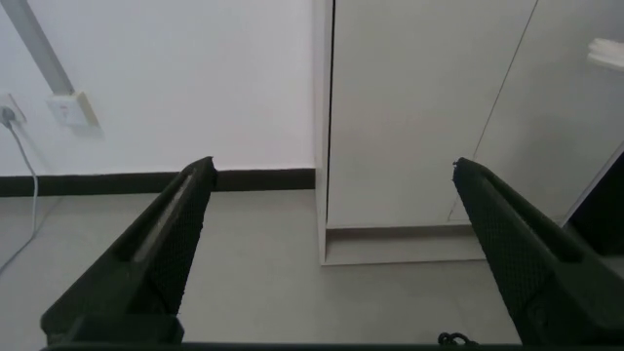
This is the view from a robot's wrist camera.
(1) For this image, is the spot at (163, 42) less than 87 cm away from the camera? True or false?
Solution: true
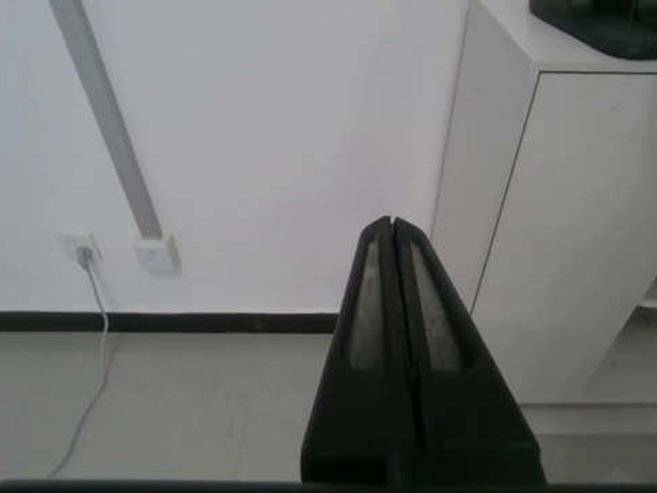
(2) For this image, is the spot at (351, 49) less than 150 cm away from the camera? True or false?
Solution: true
